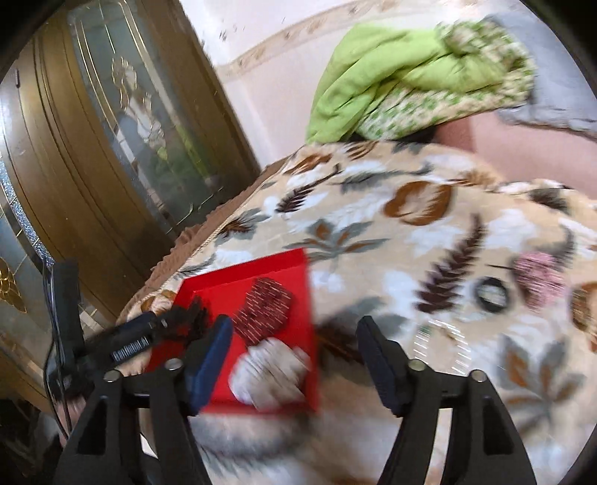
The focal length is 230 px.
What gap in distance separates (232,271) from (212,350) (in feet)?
0.98

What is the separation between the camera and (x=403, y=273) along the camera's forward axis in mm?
284

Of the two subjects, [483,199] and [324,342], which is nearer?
[324,342]

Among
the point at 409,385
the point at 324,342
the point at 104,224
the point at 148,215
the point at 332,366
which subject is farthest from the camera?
the point at 148,215

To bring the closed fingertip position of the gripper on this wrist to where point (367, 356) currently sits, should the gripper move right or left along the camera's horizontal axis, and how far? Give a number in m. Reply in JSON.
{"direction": "right", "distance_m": 0.032}

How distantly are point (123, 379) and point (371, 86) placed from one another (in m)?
0.71

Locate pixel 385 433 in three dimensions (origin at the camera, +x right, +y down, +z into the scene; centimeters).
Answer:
(7.9, 15.2, 14.3)

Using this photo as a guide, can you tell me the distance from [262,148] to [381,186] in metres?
0.85

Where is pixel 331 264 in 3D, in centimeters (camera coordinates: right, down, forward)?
(5.6, 0.9, 34.8)

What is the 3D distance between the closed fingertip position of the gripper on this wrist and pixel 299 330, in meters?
0.15

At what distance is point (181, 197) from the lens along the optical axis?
85.3cm

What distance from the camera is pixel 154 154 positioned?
71.4 centimetres

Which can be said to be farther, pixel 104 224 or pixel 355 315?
pixel 104 224

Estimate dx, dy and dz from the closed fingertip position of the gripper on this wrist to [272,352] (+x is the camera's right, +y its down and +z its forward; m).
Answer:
(-0.023, 0.060, 0.093)

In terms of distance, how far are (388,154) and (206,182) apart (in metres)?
0.77

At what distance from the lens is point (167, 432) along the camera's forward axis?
4.3 centimetres

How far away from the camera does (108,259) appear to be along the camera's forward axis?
63.6 centimetres

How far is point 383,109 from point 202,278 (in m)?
0.61

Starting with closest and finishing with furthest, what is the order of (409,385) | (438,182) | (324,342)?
(409,385), (324,342), (438,182)

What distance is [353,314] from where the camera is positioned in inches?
10.54

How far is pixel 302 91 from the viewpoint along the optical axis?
0.77 meters

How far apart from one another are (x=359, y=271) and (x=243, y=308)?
0.17m

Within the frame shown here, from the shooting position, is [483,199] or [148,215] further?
[148,215]

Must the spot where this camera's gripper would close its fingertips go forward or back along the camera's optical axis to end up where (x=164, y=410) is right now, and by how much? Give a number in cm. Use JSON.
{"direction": "back", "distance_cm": 7.8}

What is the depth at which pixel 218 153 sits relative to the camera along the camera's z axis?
0.94m

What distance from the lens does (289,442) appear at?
0.17 metres

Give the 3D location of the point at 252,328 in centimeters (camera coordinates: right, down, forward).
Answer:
(-5.1, 8.5, 26.7)
